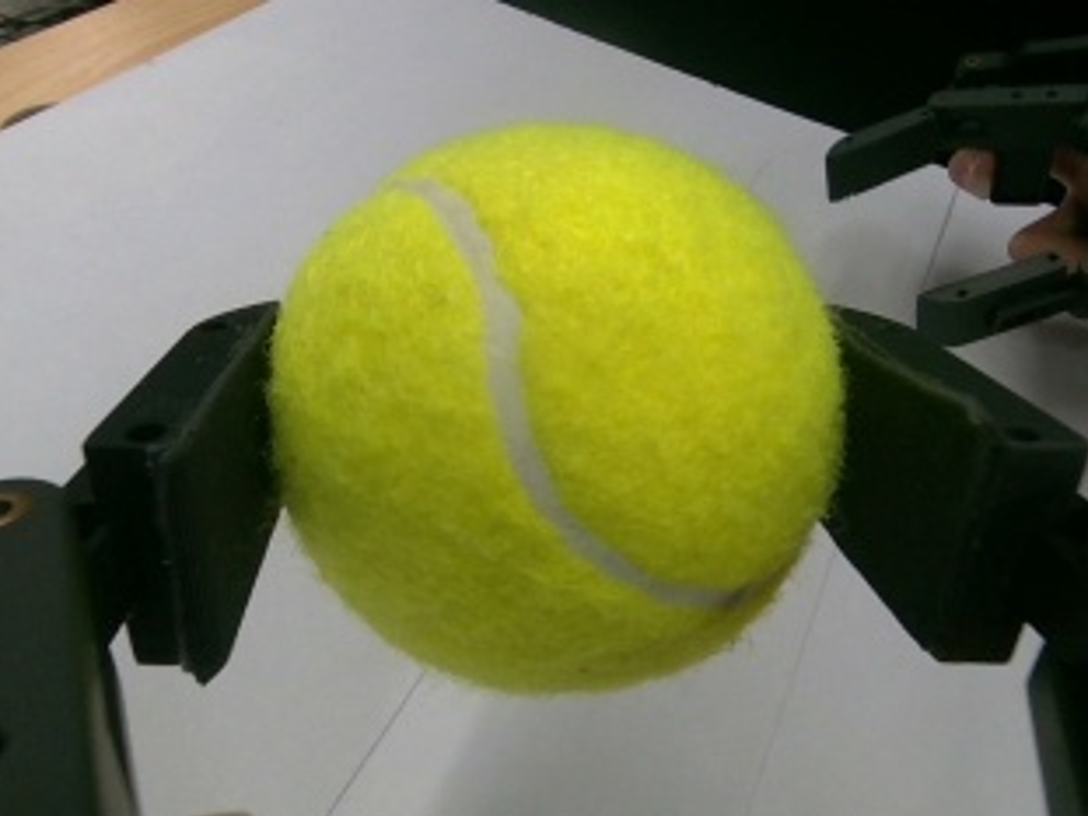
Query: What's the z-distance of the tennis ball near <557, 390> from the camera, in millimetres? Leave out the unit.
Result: 59
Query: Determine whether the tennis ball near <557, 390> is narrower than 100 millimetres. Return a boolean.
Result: true
